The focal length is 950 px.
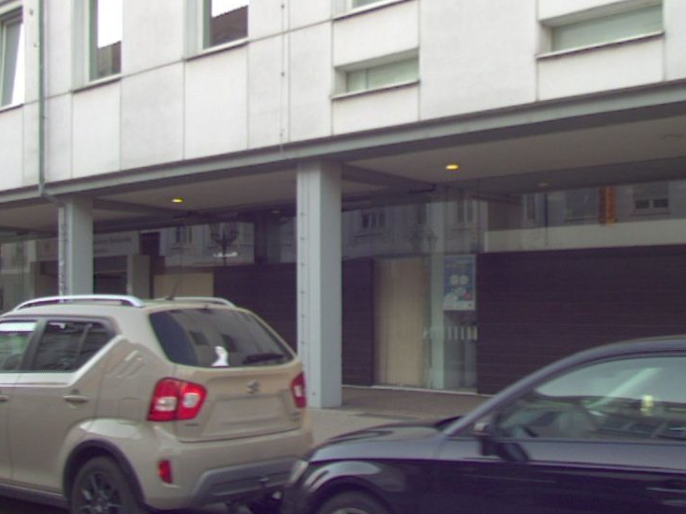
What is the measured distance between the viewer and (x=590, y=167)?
13871mm

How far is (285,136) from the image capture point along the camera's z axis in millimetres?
13511

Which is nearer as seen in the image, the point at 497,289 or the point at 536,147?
the point at 536,147

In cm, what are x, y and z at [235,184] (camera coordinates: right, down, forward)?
(-180, -117, 1599)

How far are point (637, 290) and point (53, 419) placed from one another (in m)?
9.29

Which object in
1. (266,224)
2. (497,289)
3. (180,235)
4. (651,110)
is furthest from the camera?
(180,235)

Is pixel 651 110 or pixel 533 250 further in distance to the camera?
pixel 533 250

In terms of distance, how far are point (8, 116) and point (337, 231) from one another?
8.41m

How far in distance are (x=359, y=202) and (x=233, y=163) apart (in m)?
3.79

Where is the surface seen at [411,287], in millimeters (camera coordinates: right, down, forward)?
(1172, 512, 16105)

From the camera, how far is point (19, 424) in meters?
6.18

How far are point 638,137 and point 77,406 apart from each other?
8.28 meters

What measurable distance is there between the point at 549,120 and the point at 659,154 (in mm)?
2652

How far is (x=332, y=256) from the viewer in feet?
45.1

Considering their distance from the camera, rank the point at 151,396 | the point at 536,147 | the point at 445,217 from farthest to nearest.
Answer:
the point at 445,217, the point at 536,147, the point at 151,396

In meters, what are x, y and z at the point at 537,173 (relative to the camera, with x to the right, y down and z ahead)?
(2.94, -1.22, 14.39)

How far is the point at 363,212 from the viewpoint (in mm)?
19040

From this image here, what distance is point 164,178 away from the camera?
50.9ft

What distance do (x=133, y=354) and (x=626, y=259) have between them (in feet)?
30.0

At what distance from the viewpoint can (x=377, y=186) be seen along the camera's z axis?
49.6ft

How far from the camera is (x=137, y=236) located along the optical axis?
20.5m

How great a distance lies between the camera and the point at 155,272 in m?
20.7
